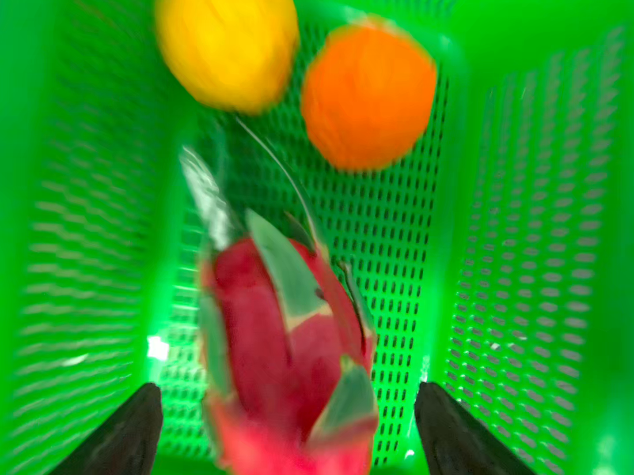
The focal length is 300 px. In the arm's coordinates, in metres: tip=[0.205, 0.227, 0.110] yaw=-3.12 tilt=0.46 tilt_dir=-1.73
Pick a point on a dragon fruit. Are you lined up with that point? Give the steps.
Dragon fruit: at (280, 326)
Spot straight below the gripper: (295, 364)
Gap right in the image ≈ -0.006 m
Gap up in the image ≈ 0.012 m
Image right, in the arm's axes = (cos(yaw), sin(yaw)) = (cos(-3.12), sin(-3.12)) = (-1.000, -0.022)
Image up, in the arm's axes = (-sin(yaw), cos(yaw)) = (0.022, -1.000)
Move = gap right × image right + gap up × image up = -0.006 × (-1.000, -0.022) + 0.012 × (0.022, -1.000) = (0.006, -0.012) m
New position = tip + move = (0.205, 0.227) + (0.006, -0.012) = (0.211, 0.215) m
Length of the move = √(0.006² + (-0.012)²) = 0.013 m
Lined up (within 0.02 m)? 0.013 < 0.02, so yes
